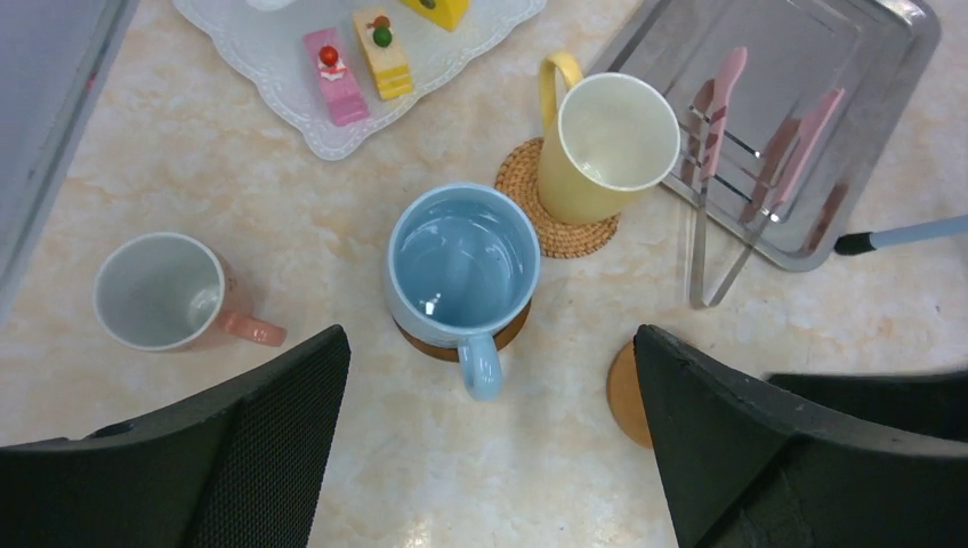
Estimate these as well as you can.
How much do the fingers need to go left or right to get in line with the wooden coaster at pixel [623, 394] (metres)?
0.101 metres to the right
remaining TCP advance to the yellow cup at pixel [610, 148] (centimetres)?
Roughly 24.0 centimetres
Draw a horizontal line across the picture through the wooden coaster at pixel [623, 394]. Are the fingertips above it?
Yes
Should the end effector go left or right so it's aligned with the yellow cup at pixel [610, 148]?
Right
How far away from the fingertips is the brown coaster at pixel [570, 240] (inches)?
Roughly 10.3 inches
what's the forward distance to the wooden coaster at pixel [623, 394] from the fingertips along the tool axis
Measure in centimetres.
Roughly 9.2 centimetres
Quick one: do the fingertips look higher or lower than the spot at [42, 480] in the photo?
Higher
